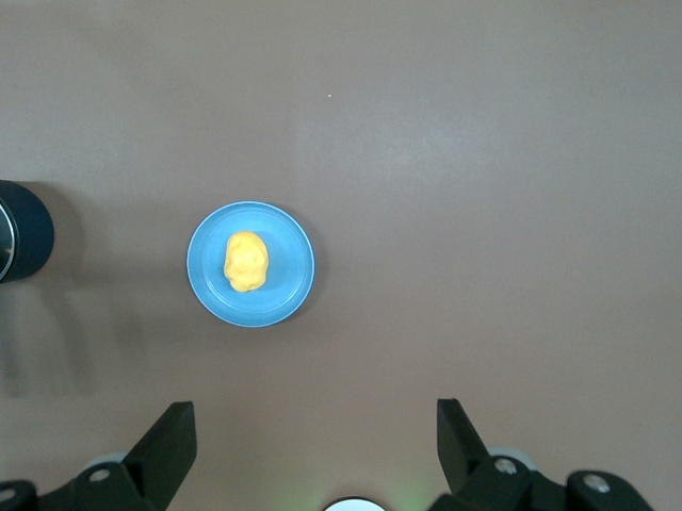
[request] How long is the lumpy yellow-orange potato near column 247, row 261 in actual size in millimetres?
[reply] Estimated 92 mm.
[request] the plate near column 275, row 300 how wide
I need it in millimetres.
[reply] 198 mm, roughly.
[request] Tell me the distance between the plate near column 275, row 300 and the lumpy yellow-orange potato near column 247, row 261. I need it in millimetres.
[reply] I get 89 mm.
